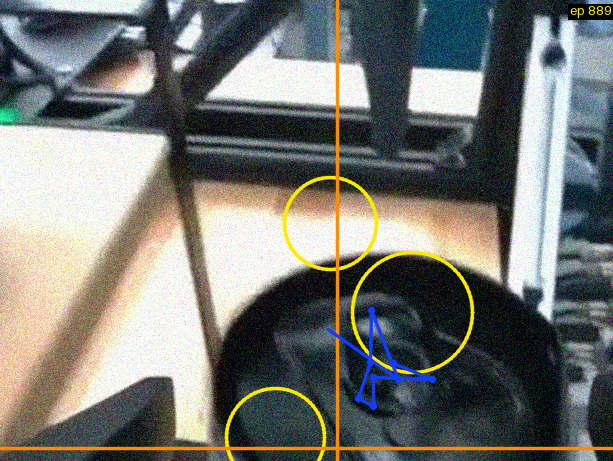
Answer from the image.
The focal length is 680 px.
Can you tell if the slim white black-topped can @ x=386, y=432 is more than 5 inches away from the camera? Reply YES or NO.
NO
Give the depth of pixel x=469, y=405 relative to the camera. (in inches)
3.8 inches
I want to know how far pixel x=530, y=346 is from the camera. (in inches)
4.1 inches
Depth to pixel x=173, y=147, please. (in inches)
7.1 inches
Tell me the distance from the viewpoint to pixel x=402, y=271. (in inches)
4.6 inches
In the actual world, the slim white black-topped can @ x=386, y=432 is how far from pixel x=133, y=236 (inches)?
3.4 inches
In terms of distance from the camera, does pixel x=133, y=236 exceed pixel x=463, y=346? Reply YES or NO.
YES
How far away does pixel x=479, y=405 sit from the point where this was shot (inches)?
3.8 inches
